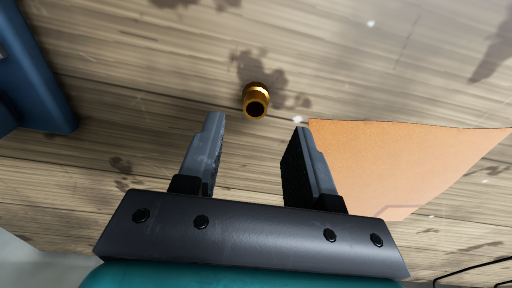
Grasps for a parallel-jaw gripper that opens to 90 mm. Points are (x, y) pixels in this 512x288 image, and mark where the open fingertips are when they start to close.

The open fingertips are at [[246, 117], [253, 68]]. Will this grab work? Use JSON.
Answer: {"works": true}

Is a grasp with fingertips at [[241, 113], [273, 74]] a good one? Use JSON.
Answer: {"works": true}

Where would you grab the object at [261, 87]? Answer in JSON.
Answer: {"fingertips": [[231, 94], [282, 96]]}

